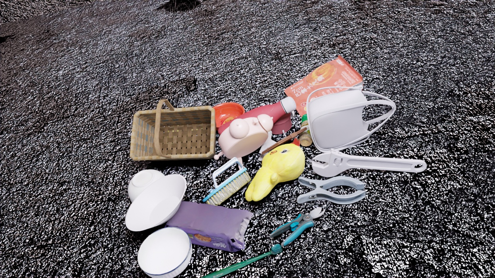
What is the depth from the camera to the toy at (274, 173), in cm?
90.2
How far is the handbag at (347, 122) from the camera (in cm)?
91.9
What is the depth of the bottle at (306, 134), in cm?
104.2
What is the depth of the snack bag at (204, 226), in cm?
83.7
